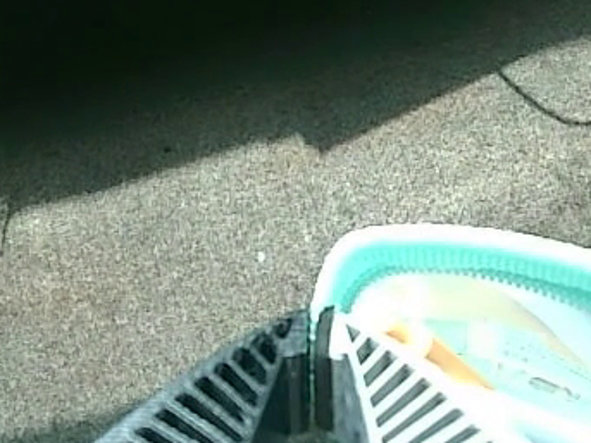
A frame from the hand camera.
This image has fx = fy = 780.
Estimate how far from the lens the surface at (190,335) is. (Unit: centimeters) 24.7 cm
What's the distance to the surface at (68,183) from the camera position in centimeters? 24.9 cm
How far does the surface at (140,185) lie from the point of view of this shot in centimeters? 24.7 cm
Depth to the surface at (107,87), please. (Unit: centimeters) 24.6 cm
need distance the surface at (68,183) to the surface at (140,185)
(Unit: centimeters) 2.2 cm
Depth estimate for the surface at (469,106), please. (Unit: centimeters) 23.3 cm
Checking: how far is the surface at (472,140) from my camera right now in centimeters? 23.4 cm
